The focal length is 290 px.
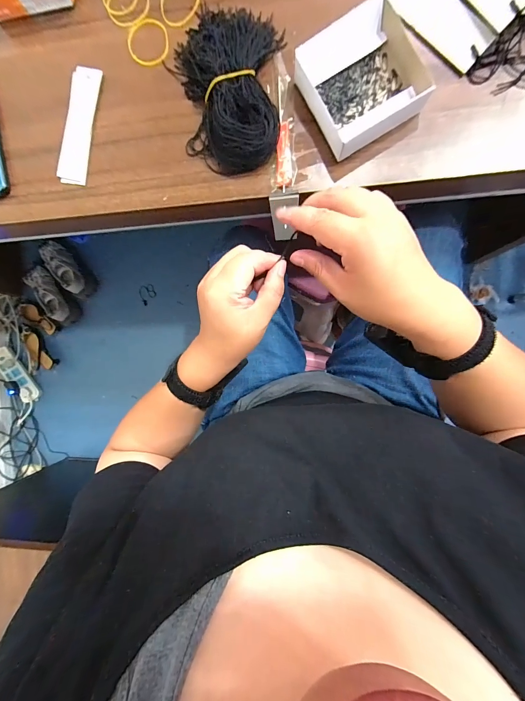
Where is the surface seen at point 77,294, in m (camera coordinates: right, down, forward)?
(-0.714, -0.203, 1.100)

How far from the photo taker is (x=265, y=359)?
49.3cm

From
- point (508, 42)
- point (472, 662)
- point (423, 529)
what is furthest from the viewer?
point (508, 42)

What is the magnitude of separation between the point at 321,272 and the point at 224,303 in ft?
0.279

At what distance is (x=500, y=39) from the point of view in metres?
0.309

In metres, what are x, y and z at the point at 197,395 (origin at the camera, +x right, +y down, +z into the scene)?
(-0.072, 0.052, 0.311)

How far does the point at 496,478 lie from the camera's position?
0.665 feet

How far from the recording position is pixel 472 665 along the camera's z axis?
0.129m

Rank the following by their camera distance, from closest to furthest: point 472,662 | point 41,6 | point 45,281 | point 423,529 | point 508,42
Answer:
point 472,662
point 423,529
point 508,42
point 41,6
point 45,281

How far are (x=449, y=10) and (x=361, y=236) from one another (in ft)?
0.956

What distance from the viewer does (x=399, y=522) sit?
187mm

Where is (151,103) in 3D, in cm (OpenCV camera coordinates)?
(-13.1, -28.3, 35.7)

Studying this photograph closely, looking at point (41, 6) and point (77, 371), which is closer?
point (41, 6)

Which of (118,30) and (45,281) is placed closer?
(118,30)

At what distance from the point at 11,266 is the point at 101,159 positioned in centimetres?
105.5

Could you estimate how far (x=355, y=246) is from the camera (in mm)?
216

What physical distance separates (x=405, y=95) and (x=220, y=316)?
301 millimetres

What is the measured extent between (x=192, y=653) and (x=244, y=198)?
390 millimetres

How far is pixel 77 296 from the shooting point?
1.102 meters

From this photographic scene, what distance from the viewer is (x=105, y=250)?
1068 mm

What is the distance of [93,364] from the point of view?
1.179 metres

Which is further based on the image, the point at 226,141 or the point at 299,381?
the point at 299,381

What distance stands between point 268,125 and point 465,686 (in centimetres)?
44.1
